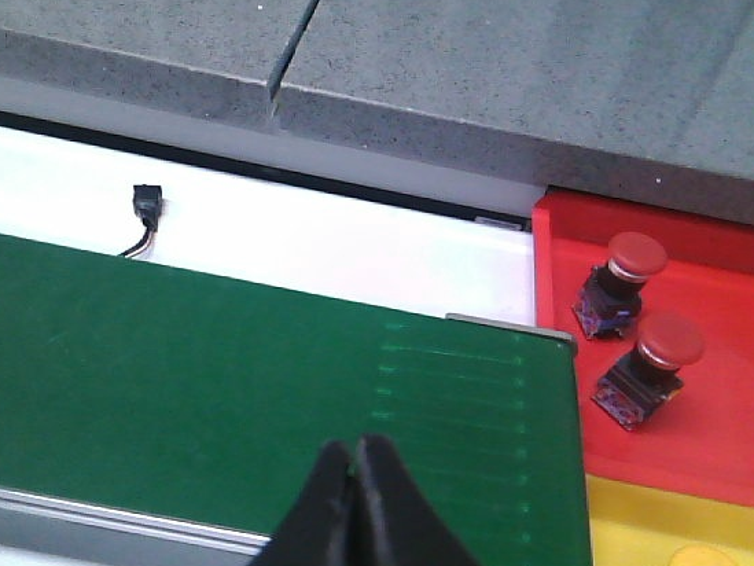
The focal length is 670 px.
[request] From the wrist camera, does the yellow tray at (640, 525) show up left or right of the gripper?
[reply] right
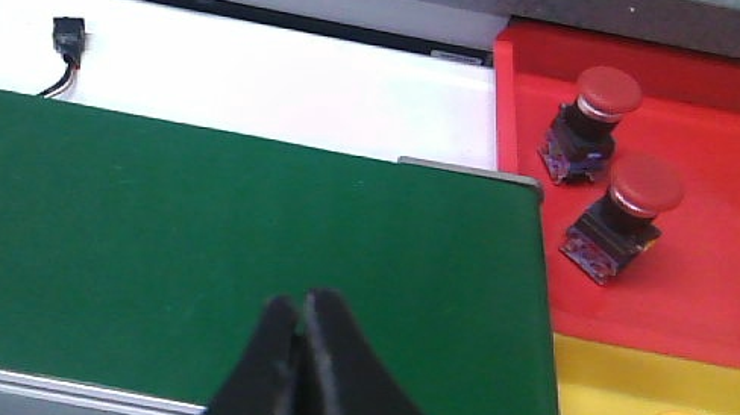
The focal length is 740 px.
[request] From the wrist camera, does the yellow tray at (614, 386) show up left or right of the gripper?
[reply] right
